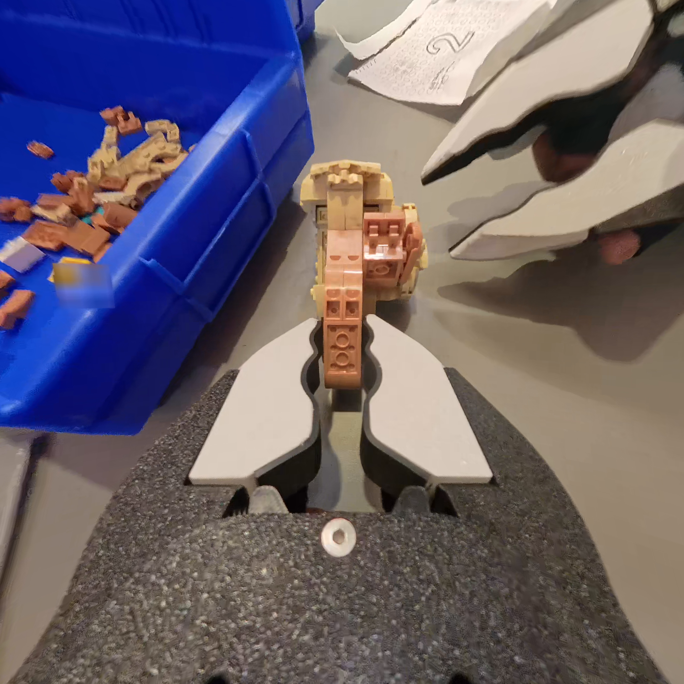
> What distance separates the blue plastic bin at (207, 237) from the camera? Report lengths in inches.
The camera is 5.1 in from the blue plastic bin at (207, 237).
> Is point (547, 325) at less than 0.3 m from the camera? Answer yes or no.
yes
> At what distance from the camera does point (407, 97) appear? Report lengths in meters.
Its depth is about 0.252 m.
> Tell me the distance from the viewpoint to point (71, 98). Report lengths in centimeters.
The depth is 22.4 cm.
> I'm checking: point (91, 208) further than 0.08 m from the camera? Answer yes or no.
yes
